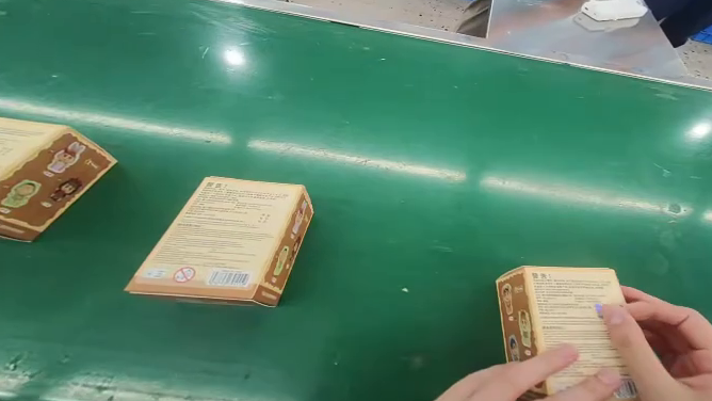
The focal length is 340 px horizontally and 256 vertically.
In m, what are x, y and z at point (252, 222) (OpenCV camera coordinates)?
(-0.069, 0.016, 0.279)

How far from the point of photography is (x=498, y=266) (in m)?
0.325

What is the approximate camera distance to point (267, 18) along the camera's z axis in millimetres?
531

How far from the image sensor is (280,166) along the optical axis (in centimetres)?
39.2

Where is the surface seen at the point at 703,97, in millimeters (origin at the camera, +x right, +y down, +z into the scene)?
(610, -228, 442)

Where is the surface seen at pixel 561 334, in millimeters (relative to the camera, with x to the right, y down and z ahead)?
(135, 116, 229)

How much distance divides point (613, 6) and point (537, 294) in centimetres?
83.8

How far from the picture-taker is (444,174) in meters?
0.386

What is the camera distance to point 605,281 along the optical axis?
24.0cm

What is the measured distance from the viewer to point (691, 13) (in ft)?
2.850

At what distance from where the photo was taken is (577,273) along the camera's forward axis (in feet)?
0.803

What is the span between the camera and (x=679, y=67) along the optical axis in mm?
479

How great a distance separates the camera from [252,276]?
261 mm
